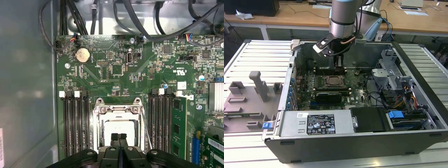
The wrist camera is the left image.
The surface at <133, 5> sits 21.3 cm from the camera.
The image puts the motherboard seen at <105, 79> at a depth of 20.4 cm.
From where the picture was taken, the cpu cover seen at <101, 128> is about 20.4 cm away.
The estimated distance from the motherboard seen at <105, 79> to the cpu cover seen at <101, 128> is 7.2 cm.
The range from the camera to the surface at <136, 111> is 19.9 cm.
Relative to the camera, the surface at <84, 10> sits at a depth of 21.6 cm.
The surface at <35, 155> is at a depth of 14.9 cm.
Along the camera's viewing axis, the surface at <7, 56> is 10.9 cm out.
